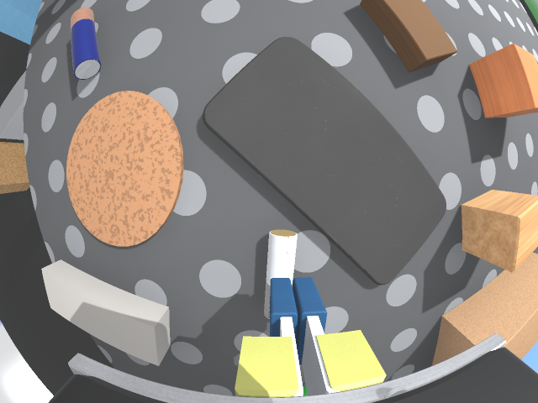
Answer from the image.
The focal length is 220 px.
Quick sanity check: is the block near x=501, y=227 closer than 8 inches to the end effector tips? Yes or no? Answer: Yes.
What translation, sideways and vertical only, points the jaws at the battery near x=279, y=259? Answer: Left by 0.2 inches, up by 0.7 inches.
Measure how far the coaster near x=125, y=168 sits above or below the gripper's centerline in the wrist view. Answer: Up by 2.5 inches.
